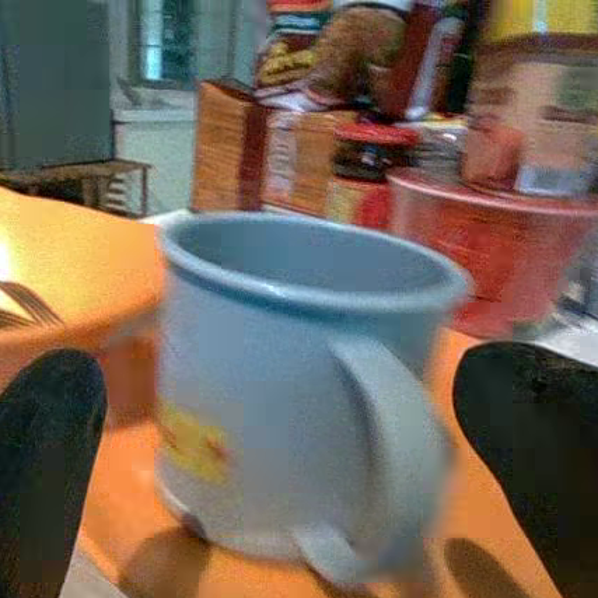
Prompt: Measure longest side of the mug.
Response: I'd guess 103 mm.

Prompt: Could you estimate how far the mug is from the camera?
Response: Looks like 132 mm.

